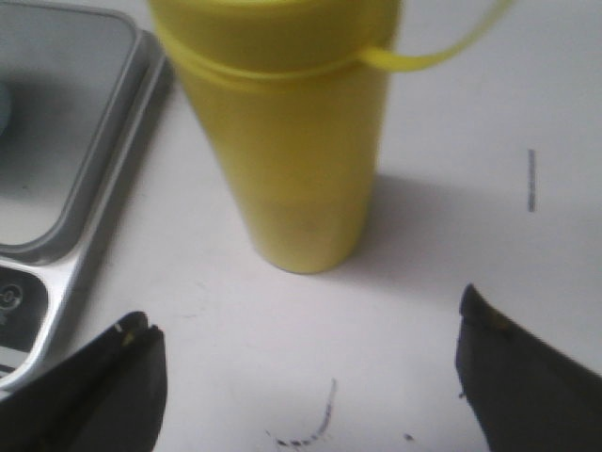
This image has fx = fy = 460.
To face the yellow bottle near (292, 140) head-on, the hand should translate 0 centimetres left and 5 centimetres up.
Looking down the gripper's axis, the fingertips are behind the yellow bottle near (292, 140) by 2 centimetres.
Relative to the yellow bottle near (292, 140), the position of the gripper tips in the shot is lower.
